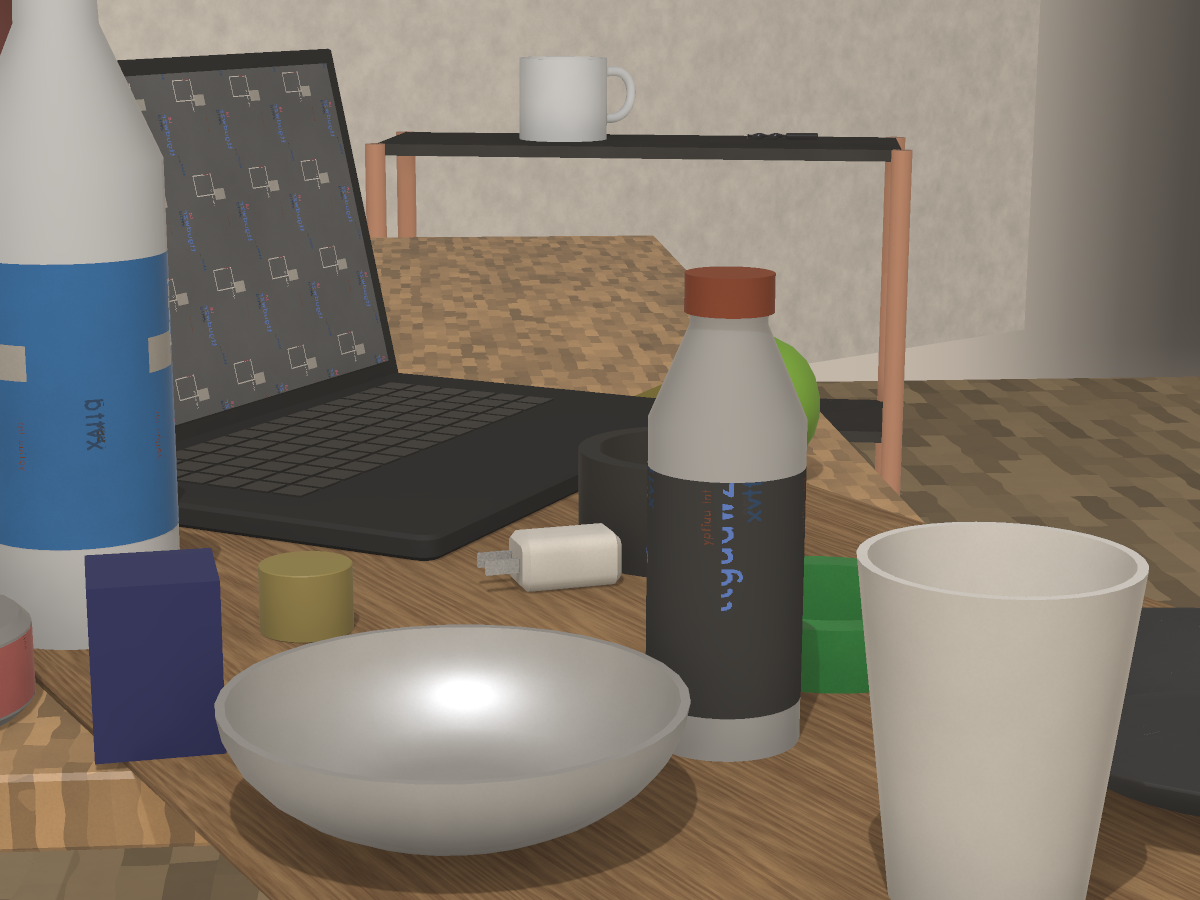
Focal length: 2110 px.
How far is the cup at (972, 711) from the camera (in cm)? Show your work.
Real span ≈ 6.7 cm
Opposite edges: (871, 711), (1121, 711)
Apparent span = 1121 - 871 = 250 px
Distance = focal length · real span / apparent span = 2110 · 6.7 / 250 = 56.5 cm
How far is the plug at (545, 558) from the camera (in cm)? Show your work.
Real span ≈ 6.2 cm
Opposite edges: (477, 564), (621, 552)
Apparent span = √((621 - 477)² + (564 - 552)²) = 144 px
Distance = focal length · real span / apparent span = 2110 · 6.2 / 144 = 90.8 cm
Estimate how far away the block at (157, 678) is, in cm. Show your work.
Real span ≈ 7.1 cm
Opposite edges: (151, 551), (161, 758)
Apparent span = √((161 - 151)² + (758 - 551)²) = 207 px
Distance = focal length · real span / apparent span = 2110 · 7.1 / 207 = 72.4 cm
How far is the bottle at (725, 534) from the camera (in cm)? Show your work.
Real span ≈ 16.4 cm
Opposite edges: (721, 761), (731, 266)
Apparent span = √((731 - 721)² + (761 - 266)²) = 495 px
Distance = focal length · real span / apparent span = 2110 · 16.4 / 495 = 69.9 cm
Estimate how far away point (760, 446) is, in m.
0.681
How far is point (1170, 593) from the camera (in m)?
3.648
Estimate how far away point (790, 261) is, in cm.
566.9
